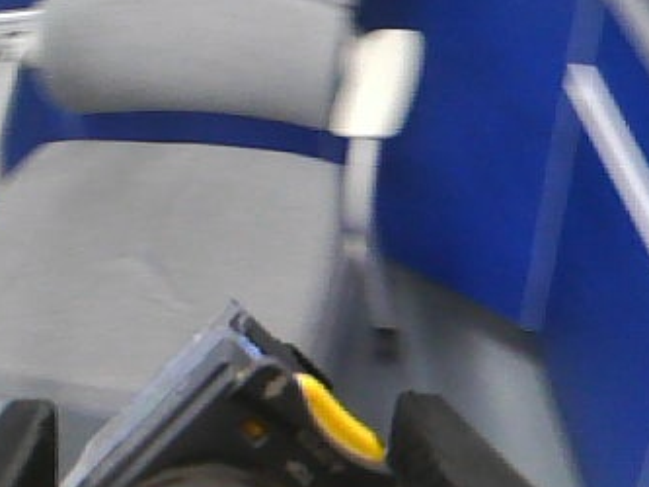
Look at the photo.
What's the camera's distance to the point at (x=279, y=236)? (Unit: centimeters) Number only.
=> 109.8
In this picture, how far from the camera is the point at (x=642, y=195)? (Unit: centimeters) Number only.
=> 98.2
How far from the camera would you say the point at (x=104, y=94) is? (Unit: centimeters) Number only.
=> 124.2
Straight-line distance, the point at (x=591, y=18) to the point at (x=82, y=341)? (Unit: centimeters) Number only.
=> 64.7
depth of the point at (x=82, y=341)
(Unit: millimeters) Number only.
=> 1002
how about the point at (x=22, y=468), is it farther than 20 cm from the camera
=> No.
